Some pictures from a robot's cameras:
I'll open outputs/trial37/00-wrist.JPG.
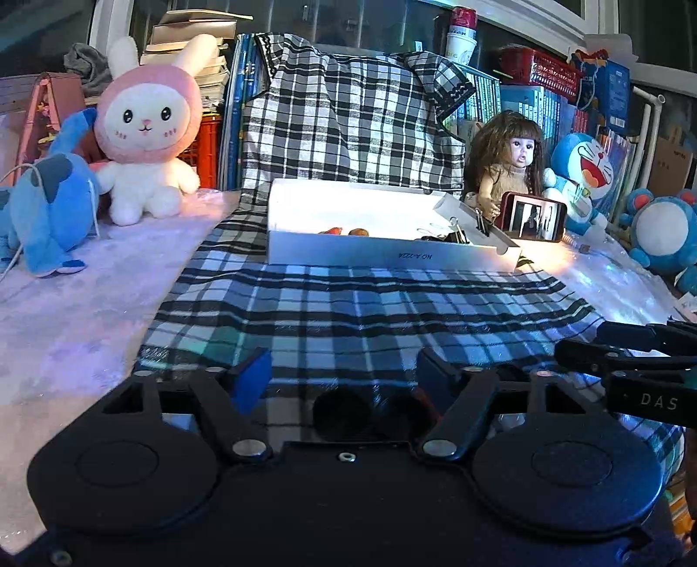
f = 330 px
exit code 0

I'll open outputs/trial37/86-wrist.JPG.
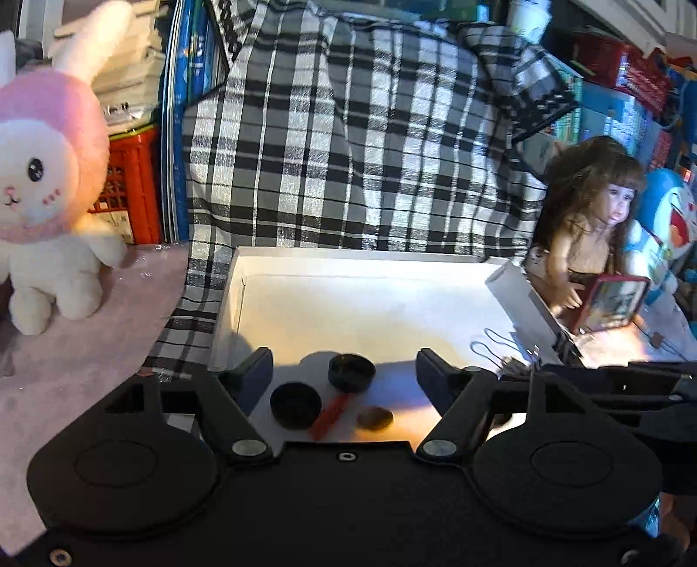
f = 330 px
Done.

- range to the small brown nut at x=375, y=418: 202 millimeters.
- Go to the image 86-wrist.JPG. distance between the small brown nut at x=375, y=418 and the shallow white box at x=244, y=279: 171 millimeters.
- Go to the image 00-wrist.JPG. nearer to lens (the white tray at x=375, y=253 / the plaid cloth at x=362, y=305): The plaid cloth.
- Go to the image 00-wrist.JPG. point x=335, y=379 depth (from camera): 198 millimeters.
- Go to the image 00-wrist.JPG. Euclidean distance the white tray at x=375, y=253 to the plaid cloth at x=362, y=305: 74 millimeters.
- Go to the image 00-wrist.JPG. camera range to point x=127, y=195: 384 millimeters.
